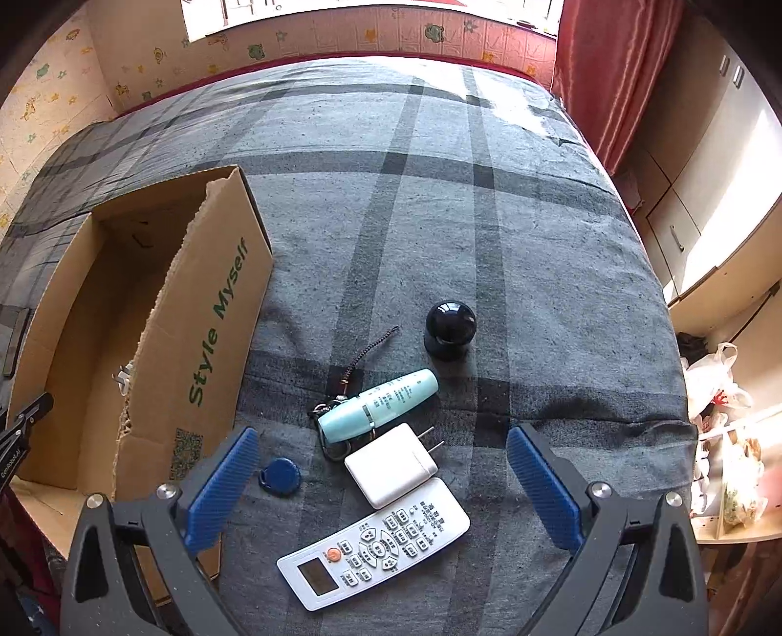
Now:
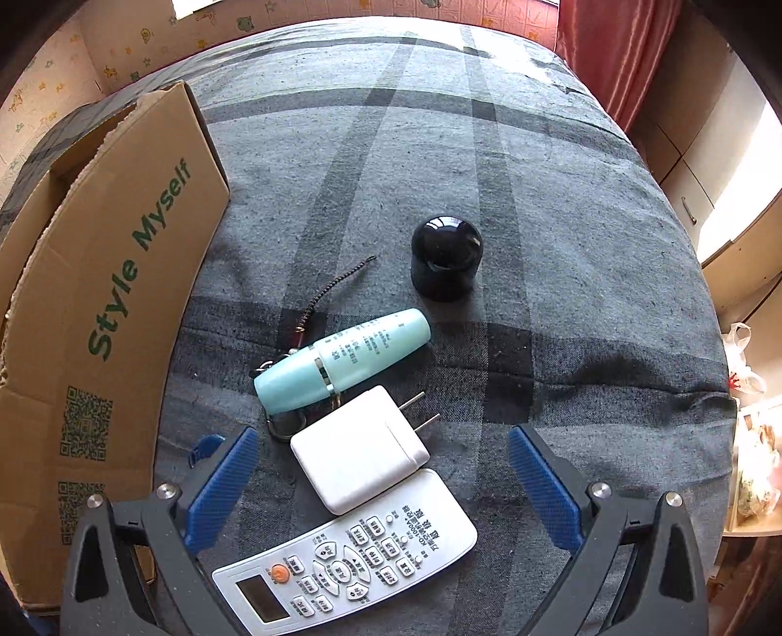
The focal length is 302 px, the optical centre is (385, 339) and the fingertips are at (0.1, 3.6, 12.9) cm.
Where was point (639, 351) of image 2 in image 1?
[594, 393]
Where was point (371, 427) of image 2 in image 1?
[399, 450]
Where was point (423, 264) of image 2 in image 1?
[434, 338]
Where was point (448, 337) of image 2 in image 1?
[450, 388]
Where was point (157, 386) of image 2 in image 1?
[229, 422]
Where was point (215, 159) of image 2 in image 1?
[263, 233]
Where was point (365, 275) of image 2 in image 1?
[391, 341]
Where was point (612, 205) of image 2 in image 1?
[587, 266]
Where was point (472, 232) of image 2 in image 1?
[469, 312]
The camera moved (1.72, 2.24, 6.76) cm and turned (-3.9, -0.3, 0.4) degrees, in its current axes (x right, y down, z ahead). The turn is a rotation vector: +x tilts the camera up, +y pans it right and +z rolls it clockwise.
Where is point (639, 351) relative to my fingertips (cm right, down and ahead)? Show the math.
In image 1: (594, 393)
Lens distortion: too large to triangulate
Depth by eye ≈ 14.4 cm
Right of the camera ≈ 16.4 cm
Down from the camera ≈ 0.8 cm
From the fingertips = (right, down, depth) − fingertips = (16.4, 0.8, 14.4) − (0.1, 3.6, 12.9) = (16.3, -2.8, 1.5) cm
Between the fingers? no
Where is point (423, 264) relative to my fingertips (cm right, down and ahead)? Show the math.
In image 1: (434, 338)
Lens distortion: small
Without the rotation = (434, 338) rotated by (3.9, 0.3, -0.4) degrees = (436, 317)
Shift in y = 317 − 264 = 53 px
Pixels from centre = 317 − 339 = -22 px
Depth = (focal length × move down − pixels from centre × move ahead) / shift = (302 × 2.24 − (-22) × 6.76) / 53 = (676.48 − (-148.72)) / 53 = 825.2 / 53 = 15.6 cm
Right of the camera = (x − centre x) × depth / focal length = (423 − 385) × 15.6 / 302 = 2.0 cm
Down from the camera = (y − centre y) × depth / focal length = (264 − 339) × 15.6 / 302 = -3.9 cm
From the fingertips = (right, down, depth) − fingertips = (2.0, -3.9, 15.6) − (0.1, 3.6, 12.9) = (1.9, -7.5, 2.7) cm
Between the fingers? no
